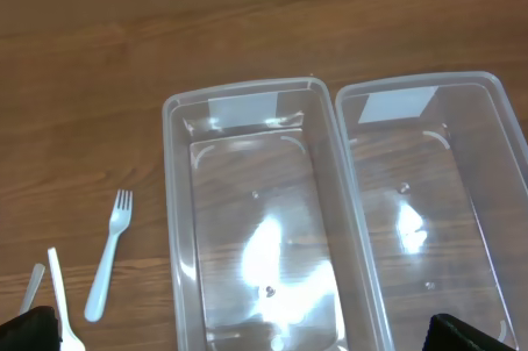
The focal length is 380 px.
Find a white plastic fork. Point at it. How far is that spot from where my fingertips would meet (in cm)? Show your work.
Where the fingertips would meet: pixel (240, 326), depth ≈ 9.5 cm
White plastic fork: pixel (120, 219), depth ≈ 47.5 cm
Forward = object depth - fingertip depth = 47.5 - 9.5 = 38.0 cm
Right of the fingertips ≈ -15.5 cm
Down from the fingertips ≈ -0.1 cm
Distance = sqrt(forward^2 + right^2 + down^2) = sqrt(38.0^2 + (-15.5)^2 + (-0.1)^2) = 41.0 cm
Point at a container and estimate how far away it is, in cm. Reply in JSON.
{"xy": [363, 222], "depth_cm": 36.9}
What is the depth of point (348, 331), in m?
0.43
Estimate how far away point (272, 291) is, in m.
0.45
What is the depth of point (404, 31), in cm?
56.0
